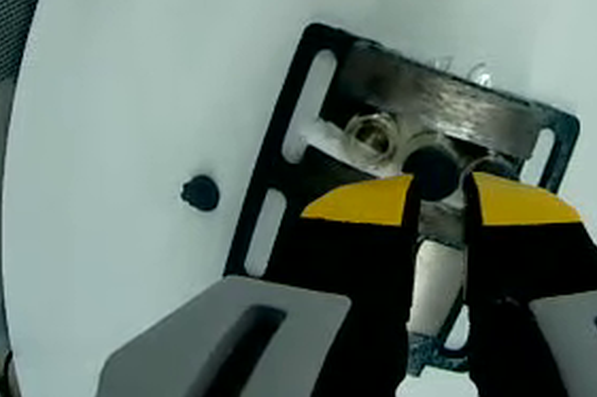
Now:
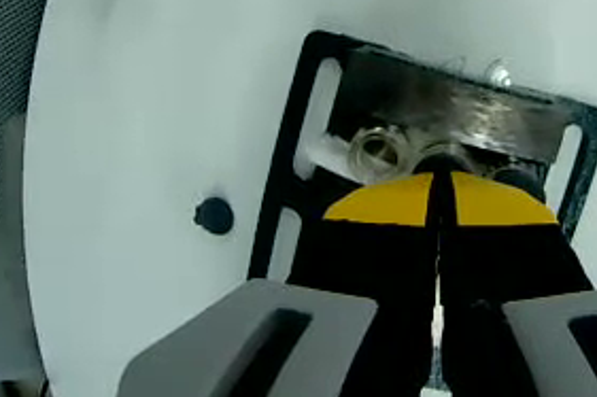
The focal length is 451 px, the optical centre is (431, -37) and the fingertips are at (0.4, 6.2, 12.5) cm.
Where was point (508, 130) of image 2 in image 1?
[490, 126]
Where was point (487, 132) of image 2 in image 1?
[471, 126]
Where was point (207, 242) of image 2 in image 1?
[192, 218]
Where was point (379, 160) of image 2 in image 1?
[368, 146]
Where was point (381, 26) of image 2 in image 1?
[376, 23]
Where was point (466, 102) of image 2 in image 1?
[453, 98]
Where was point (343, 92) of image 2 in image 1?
[337, 81]
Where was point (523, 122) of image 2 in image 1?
[504, 119]
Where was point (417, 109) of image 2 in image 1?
[408, 100]
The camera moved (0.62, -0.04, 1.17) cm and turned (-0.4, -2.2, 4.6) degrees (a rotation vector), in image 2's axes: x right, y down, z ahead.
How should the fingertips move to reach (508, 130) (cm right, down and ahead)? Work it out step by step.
In image 1: (490, 126)
Lens distortion: small
Corrected for the turn = (490, 126) rotated by (0.4, 2.2, -4.6) degrees = (520, 118)
Disparity in x = 520 - 508 = 12 px
Pixels from centre = 520 - 431 = 89 px
Depth = (focal length × move right - pixels from centre × move ahead) / disparity = (451 × 0.62 - 89 × 1.17) / 12 = (279.62 - 104.13) / 12 = 175.49 / 12 = 14.6 cm
Right of the camera ≈ 2.7 cm
Down from the camera ≈ 5.8 cm
Offset = (right, down, depth) - fingertips = (2.7, 5.8, 14.6) - (0.4, 6.2, 12.5) = (2.3, -0.4, 2.1) cm
Would the fingertips close on that exact spot? no
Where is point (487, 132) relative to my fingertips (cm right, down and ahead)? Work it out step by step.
In image 1: (471, 126)
Lens distortion: small
Corrected for the turn = (471, 126) rotated by (0.4, 2.2, -4.6) degrees = (501, 119)
Disparity in x = 501 - 487 = 14 px
Pixels from centre = 501 - 431 = 70 px
Depth = (focal length × move right - pixels from centre × move ahead) / disparity = (451 × 0.62 - 70 × 1.17) / 14 = (279.62 - 81.9) / 14 = 197.72 / 14 = 14.1 cm
Right of the camera ≈ 1.9 cm
Down from the camera ≈ 5.6 cm
Offset = (right, down, depth) - fingertips = (1.9, 5.6, 14.1) - (0.4, 6.2, 12.5) = (1.5, -0.6, 1.6) cm
Would the fingertips close on that exact spot? no
